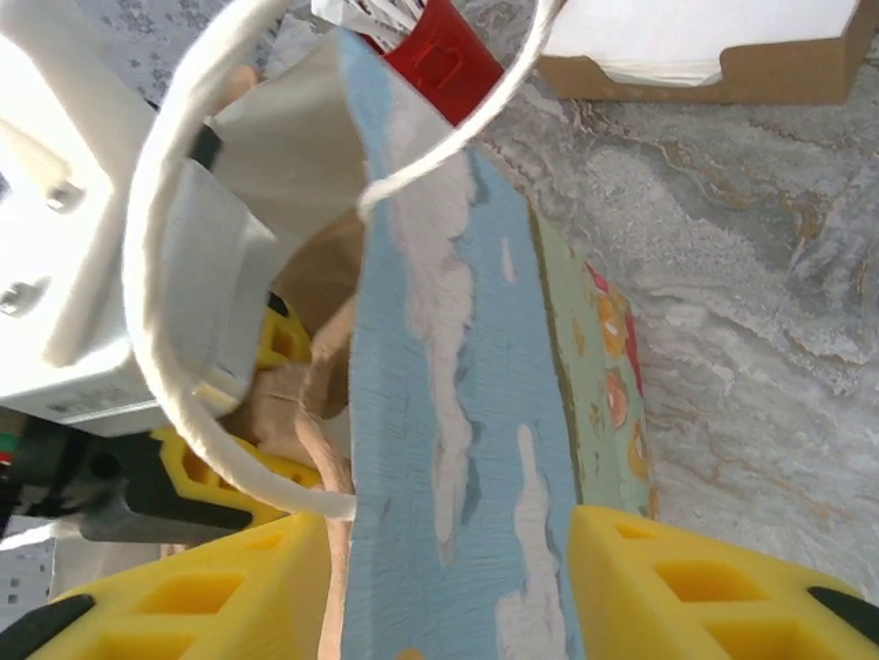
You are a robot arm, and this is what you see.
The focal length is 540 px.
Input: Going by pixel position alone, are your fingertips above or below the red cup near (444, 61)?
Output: below
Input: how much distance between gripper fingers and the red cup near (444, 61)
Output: 41.8 centimetres
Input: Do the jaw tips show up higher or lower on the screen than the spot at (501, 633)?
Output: higher
